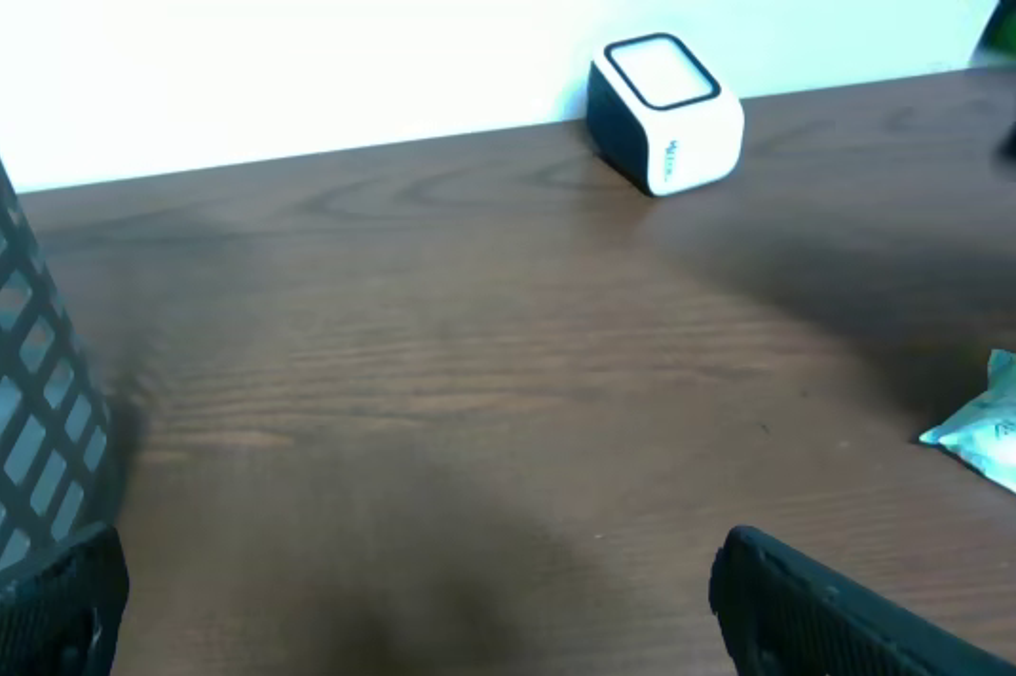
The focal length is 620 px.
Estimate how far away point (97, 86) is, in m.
0.526
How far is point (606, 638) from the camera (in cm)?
26.0
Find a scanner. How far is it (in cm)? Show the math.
Location: (667, 114)
Edge pixels: (596, 54), (720, 178)
Size in the image = √((720 − 596)² + (178 − 54)²) = 175 px
True size ≈ 13.7 cm
Depth = focal length × true size ÷ size in the image = 620 × 13.7 ÷ 175 = 48.5 cm
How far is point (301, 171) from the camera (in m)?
0.566
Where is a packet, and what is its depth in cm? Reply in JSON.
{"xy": [988, 428], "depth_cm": 29.6}
